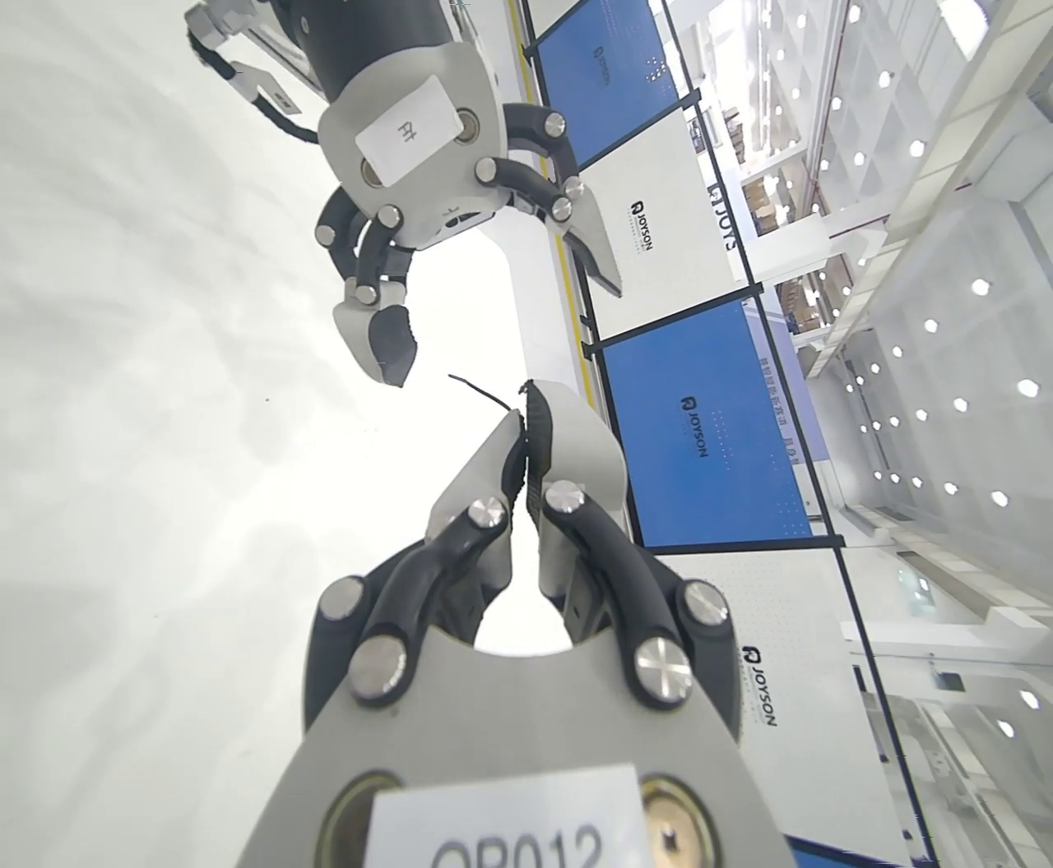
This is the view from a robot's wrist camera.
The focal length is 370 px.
How long would the white label seen at (422,122) be if I held it up to a ruler?
Answer:
About 1.5 inches
What's the distance to the white label seen at (422,122) from the camera position?
Answer:
About 5.6 inches
